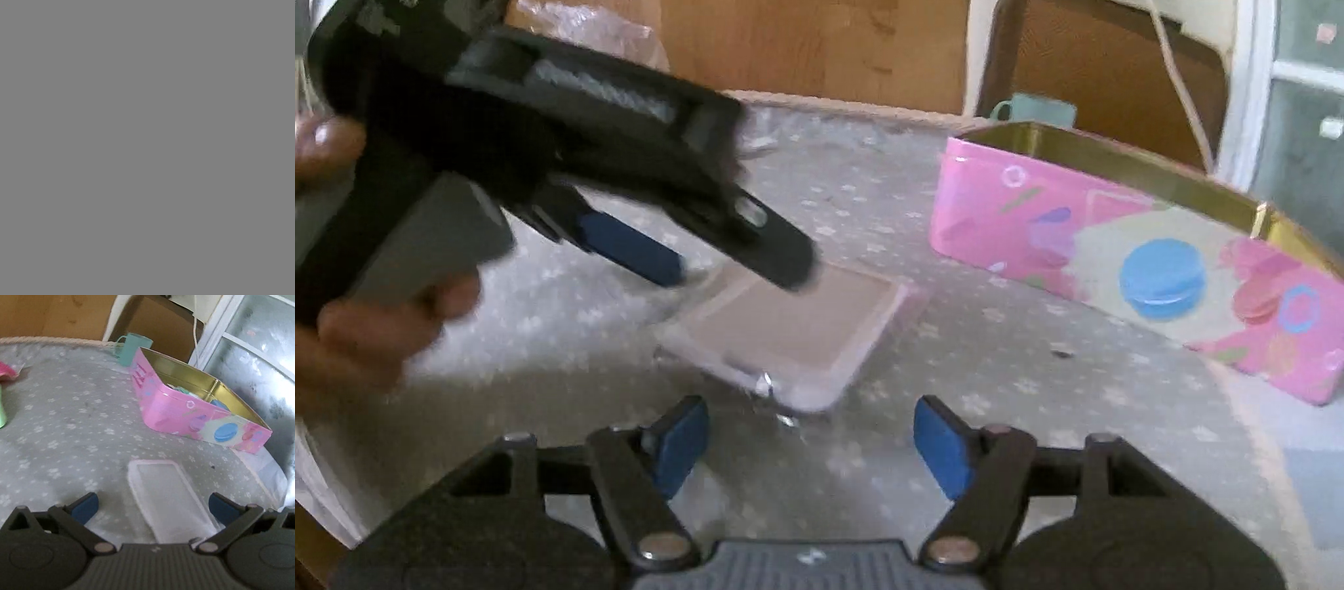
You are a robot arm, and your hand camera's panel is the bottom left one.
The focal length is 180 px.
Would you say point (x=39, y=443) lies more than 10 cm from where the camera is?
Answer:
Yes
